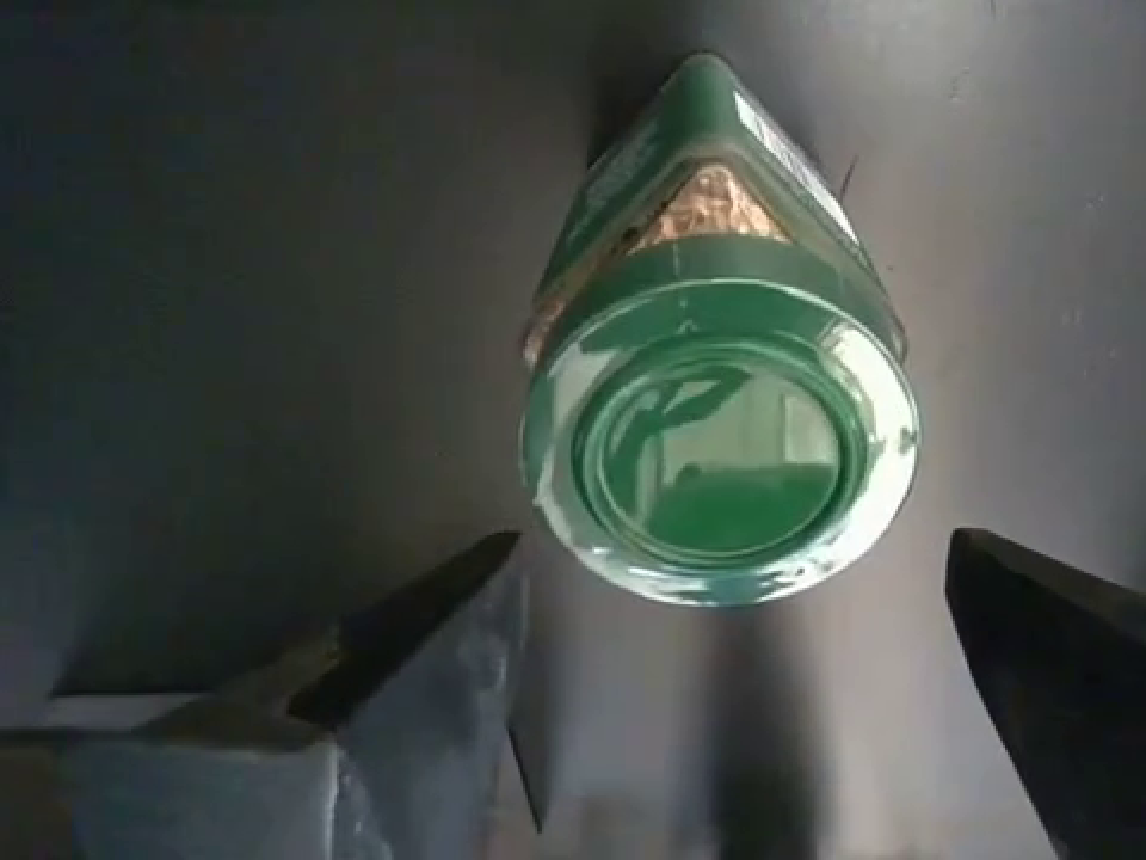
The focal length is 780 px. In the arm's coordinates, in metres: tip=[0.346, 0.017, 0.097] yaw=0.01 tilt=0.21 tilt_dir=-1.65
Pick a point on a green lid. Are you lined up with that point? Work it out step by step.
Green lid: at (717, 447)
Where the gripper would land: (725, 299)
Error right in the image ≈ -0.005 m
Error up in the image ≈ 0.026 m (as if seen from straight overhead; perspective puts the point's pixel below the landing spot)
Image right, in the arm's axes = (cos(yaw), sin(yaw)) = (cos(0.01), sin(0.01)) = (1.000, 0.010)
Image up, in the arm's axes = (-sin(yaw), cos(yaw)) = (-0.010, 1.000)
Move = error right × image right + error up × image up = -0.005 × (1.000, 0.010) + 0.026 × (-0.010, 1.000) = (-0.005, 0.026) m
New position = tip + move = (0.346, 0.017) + (-0.005, 0.026) = (0.341, 0.043) m
Distance to move = √((-0.005)² + 0.026²) = 0.026 m
Lined up (within 0.02 m)? 0.026 ≥ 0.02, so no
